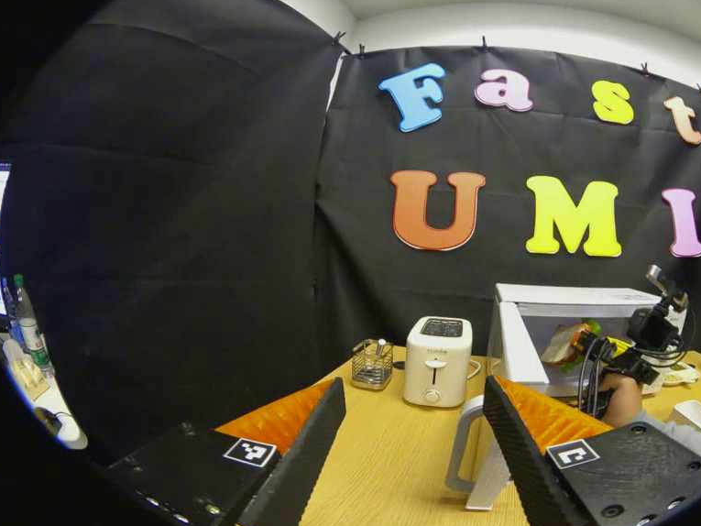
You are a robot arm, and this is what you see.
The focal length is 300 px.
So is the white toaster at (436, 361) further from the camera than 26 cm, would you say? Yes.
Give me the direct distance from the white toaster at (436, 361) to the white microwave at (574, 311). (Unit: cm) 24.8
how far is the point at (303, 220) from the point at (456, 129) in real life
(Unit: cm) 61.1
